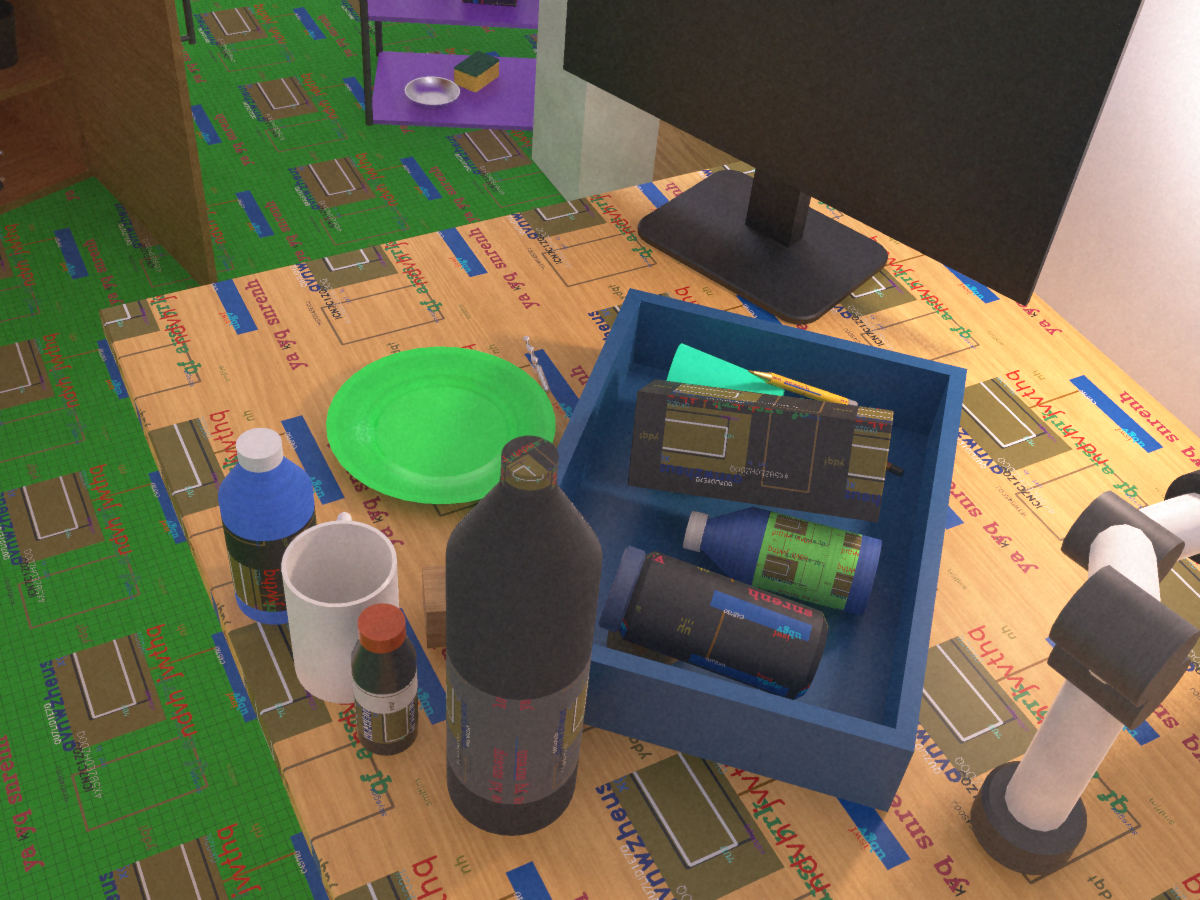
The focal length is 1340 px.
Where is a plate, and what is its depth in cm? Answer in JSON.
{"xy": [434, 422], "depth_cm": 115.1}
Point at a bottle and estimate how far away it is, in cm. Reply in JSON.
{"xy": [518, 645], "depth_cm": 74.0}
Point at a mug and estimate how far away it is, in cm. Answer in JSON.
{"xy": [336, 577], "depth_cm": 96.1}
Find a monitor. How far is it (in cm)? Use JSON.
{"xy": [861, 130], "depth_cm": 121.9}
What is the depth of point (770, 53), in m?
1.243
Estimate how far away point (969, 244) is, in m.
1.204
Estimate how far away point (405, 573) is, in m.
1.036
